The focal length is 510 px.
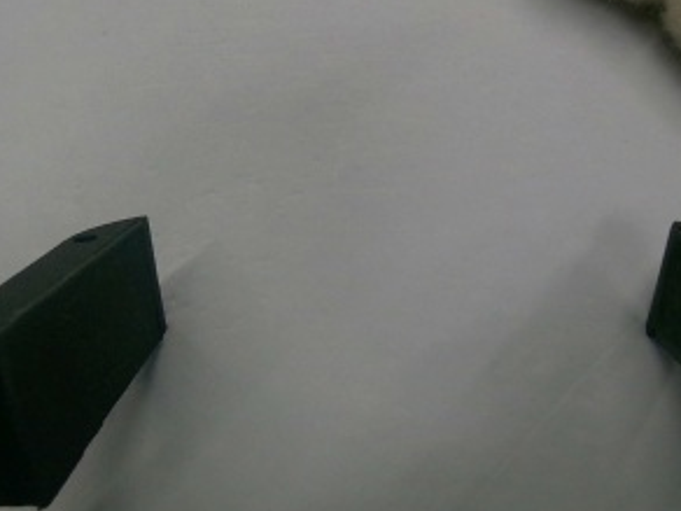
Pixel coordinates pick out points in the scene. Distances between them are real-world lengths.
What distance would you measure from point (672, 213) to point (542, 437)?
58 mm

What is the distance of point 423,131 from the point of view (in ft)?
0.379

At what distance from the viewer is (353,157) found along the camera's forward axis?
0.113 m

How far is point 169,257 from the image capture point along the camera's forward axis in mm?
105

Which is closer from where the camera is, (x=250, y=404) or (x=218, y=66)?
(x=250, y=404)

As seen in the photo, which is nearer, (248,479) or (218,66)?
(248,479)

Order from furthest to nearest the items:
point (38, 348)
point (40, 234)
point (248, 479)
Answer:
1. point (40, 234)
2. point (248, 479)
3. point (38, 348)

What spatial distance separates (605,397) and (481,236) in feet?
0.127

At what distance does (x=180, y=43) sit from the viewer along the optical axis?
0.419 feet

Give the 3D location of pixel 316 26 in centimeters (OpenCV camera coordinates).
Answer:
(-0.6, -5.8, 12.9)

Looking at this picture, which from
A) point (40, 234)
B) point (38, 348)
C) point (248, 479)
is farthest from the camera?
point (40, 234)

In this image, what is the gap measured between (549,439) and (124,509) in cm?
7.4

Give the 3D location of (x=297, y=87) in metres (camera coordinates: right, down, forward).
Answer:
(-0.010, -0.040, 0.121)

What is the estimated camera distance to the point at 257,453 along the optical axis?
90 millimetres

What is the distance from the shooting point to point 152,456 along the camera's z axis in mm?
90

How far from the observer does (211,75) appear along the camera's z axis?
0.123 metres

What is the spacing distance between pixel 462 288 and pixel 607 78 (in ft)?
0.224

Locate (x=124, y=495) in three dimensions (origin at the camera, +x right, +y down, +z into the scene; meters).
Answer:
(-0.036, 0.041, 0.088)

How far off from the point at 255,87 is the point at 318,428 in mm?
79

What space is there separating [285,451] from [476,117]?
8.3 cm

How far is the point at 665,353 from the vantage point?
0.307 ft

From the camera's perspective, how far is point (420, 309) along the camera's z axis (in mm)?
99

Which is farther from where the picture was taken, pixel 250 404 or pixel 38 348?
pixel 250 404
